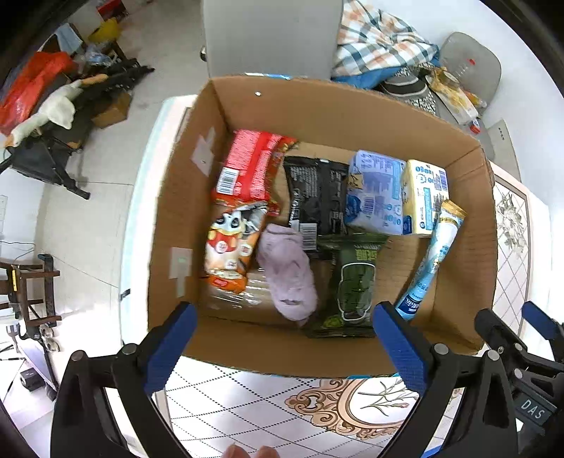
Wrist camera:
**At what distance from the camera does pixel column 346, row 271 appear? Tell me briefly.**
The distance from the camera to pixel column 346, row 271 is 19.6 cm.

**At what distance from the camera does pixel column 140, row 325 appear? Tell me briefly.**
The distance from the camera to pixel column 140, row 325 is 23.8 cm.

**At what distance from the camera does pixel column 424, row 226 appear? Tell me briefly.**
The distance from the camera to pixel column 424, row 226 is 20.5 cm.

**At what distance from the camera does pixel column 422, row 357 appear? Tell me briefly.**
The distance from the camera to pixel column 422, row 357 is 6.0 cm.

**At what distance from the camera does pixel column 416, row 245 appear? Tell me briefly.**
The distance from the camera to pixel column 416, row 245 is 24.7 cm.

**At what distance from the camera does pixel column 150, row 77 appear? Tell me briefly.**
The distance from the camera to pixel column 150, row 77 is 103.3 cm.

**Please report the distance between the lens and pixel column 158, row 166. Tell me briefly.**
From the lens, pixel column 158, row 166 is about 25.9 cm away.

